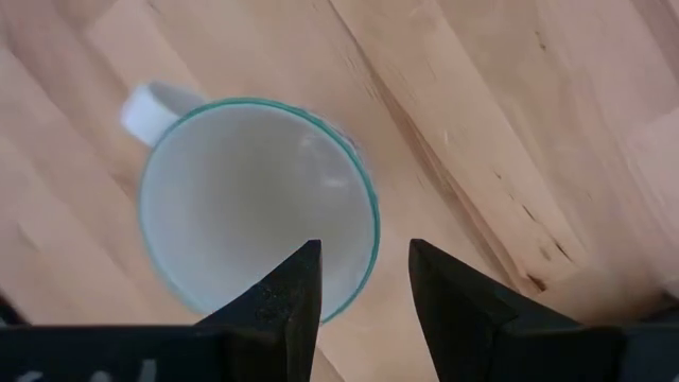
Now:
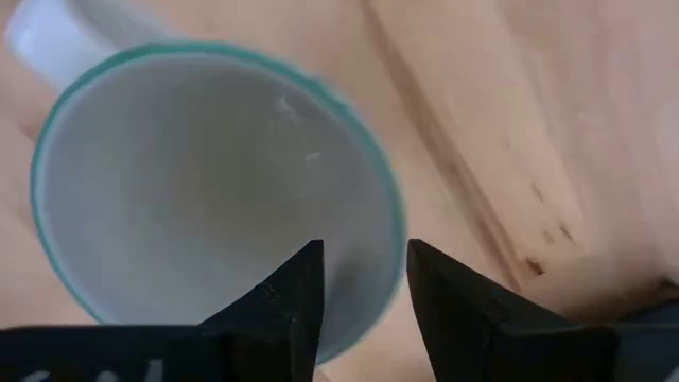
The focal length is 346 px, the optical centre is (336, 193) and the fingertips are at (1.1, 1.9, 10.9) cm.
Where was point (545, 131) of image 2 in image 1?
[530, 160]
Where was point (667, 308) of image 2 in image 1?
[669, 314]
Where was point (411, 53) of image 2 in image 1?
[408, 103]
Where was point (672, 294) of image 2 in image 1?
[672, 304]
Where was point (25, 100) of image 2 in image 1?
[117, 155]
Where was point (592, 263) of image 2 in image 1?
[590, 278]
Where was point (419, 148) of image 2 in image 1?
[422, 178]
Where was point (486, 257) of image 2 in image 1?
[491, 271]
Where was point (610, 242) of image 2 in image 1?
[605, 258]
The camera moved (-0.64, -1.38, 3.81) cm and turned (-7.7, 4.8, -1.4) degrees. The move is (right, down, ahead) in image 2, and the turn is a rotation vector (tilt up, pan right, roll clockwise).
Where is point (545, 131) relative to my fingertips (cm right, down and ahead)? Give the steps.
In image 1: (530, 160)
Lens distortion: small
Corrected for the turn = (530, 160) rotated by (7.7, -4.8, 1.4) degrees = (498, 119)
Parallax in x = 498 - 545 = -47 px
Pixels from centre = 498 - 336 = 162 px
Depth = (focal length · move right - pixels from centre · move ahead) / parallax = (346 · (-0.64) - 162 · 3.81) / (-47) = (-221.44 - 617.22) / (-47) = -838.66 / (-47) = 17.8 cm
Right of the camera = (x - centre x) · depth / focal length = (545 - 336) · 17.8 / 346 = 10.8 cm
Down from the camera = (y - centre y) · depth / focal length = (131 - 193) · 17.8 / 346 = -3.2 cm
Offset = (right, down, depth) - fingertips = (10.8, -3.2, 17.8) - (1.1, 1.9, 10.9) = (9.7, -5.1, 6.9) cm
Is that point where the fingertips would close? no
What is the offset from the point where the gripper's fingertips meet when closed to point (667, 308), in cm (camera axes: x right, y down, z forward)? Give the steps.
In image 1: (669, 314)
Lens distortion: small
Corrected for the turn = (669, 314) rotated by (7.7, -4.8, 1.4) degrees = (605, 264)
Parallax in x = 605 - 667 = -62 px
Pixels from centre = 605 - 336 = 269 px
Depth = (focal length · move right - pixels from centre · move ahead) / parallax = (346 · (-0.64) - 269 · 3.81) / (-62) = (-221.44 - 1024.89) / (-62) = -1246.33 / (-62) = 20.1 cm
Right of the camera ≈ 19.4 cm
Down from the camera ≈ 6.7 cm
Offset = (right, down, depth) - fingertips = (19.4, 6.7, 20.1) - (1.1, 1.9, 10.9) = (18.3, 4.8, 9.2) cm
Is that point where the fingertips would close? no
